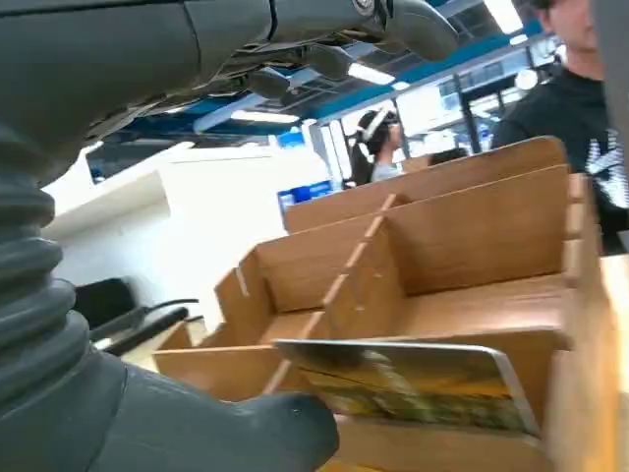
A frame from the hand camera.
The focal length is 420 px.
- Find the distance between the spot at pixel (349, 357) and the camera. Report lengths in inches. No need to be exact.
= 4
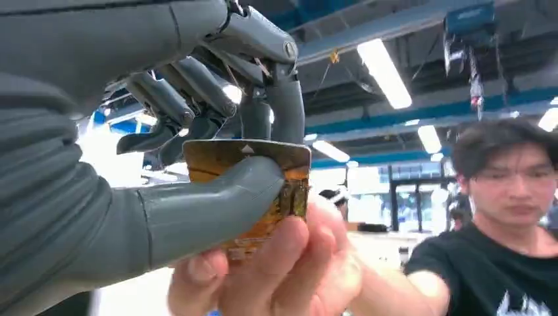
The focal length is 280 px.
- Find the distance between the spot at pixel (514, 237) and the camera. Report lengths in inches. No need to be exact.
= 24
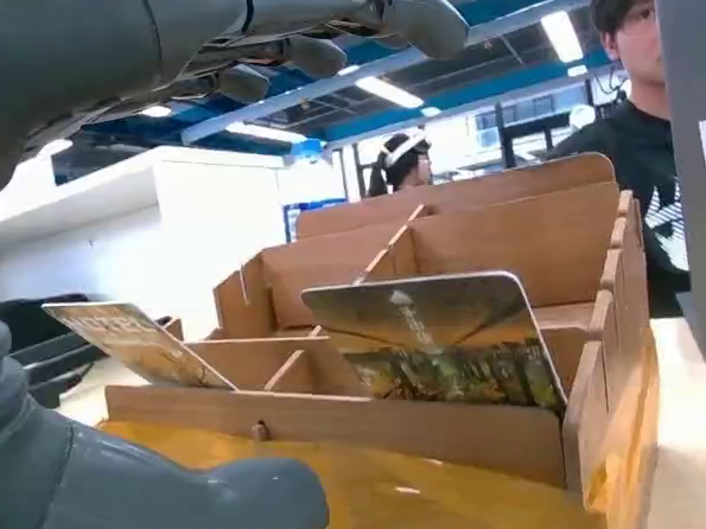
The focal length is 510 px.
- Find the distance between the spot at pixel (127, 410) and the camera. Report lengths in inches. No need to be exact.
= 8
